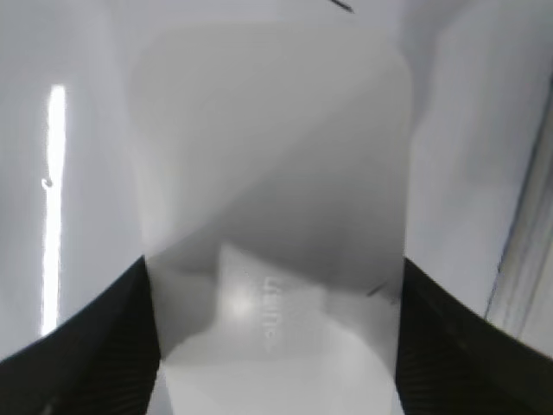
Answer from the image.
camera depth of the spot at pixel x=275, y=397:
112 mm
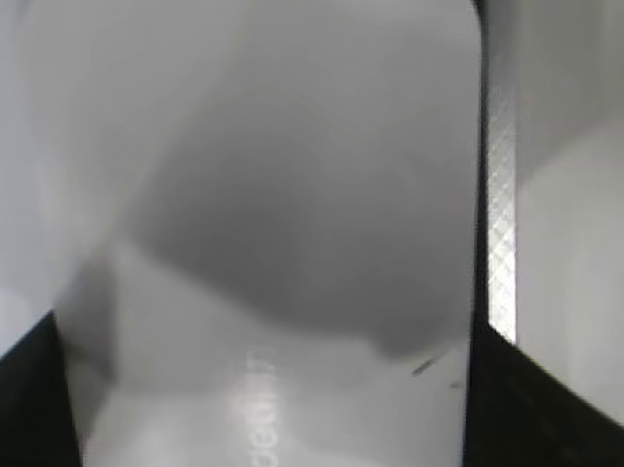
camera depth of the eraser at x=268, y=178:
91 mm
